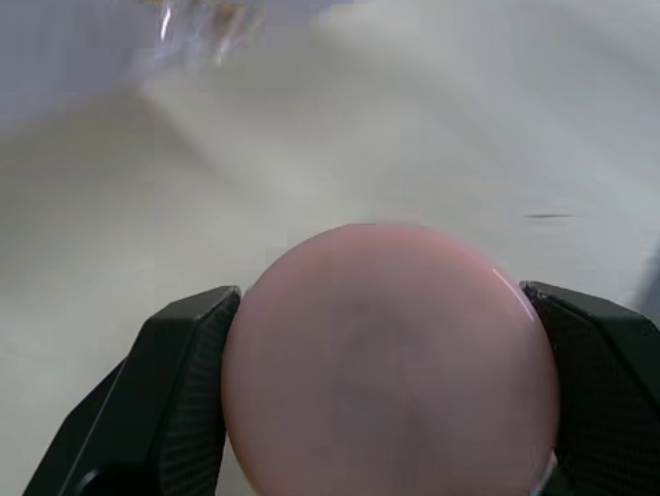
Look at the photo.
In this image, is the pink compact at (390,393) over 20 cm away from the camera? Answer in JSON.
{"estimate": false}

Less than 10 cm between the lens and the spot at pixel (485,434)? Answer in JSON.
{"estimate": true}

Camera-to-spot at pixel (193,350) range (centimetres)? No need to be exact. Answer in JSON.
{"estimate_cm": 7}

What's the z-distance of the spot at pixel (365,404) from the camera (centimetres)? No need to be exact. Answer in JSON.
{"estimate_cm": 7}

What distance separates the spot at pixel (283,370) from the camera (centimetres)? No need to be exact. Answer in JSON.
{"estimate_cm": 8}

